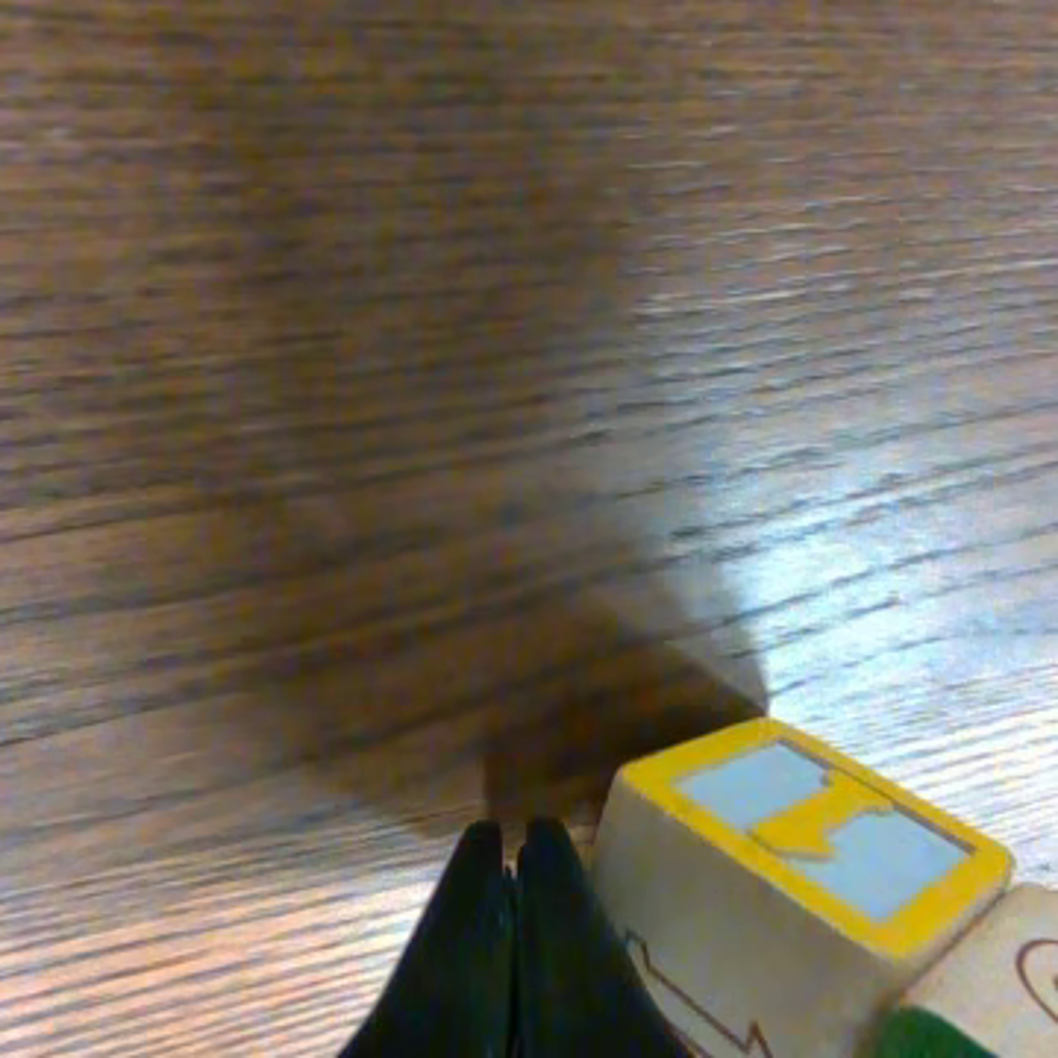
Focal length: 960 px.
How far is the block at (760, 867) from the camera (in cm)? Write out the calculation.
True span ≈ 3.1 cm
Edges: (645, 758), (895, 994)
Apparent span = √((895 - 645)² + (994 - 758)²) = 344 px
Distance from the camera = focal length × true span / apparent span = 960 × 3.1 / 344 = 8.7 cm
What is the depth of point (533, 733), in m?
0.100
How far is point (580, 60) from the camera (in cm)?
7.8
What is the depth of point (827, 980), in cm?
7.7
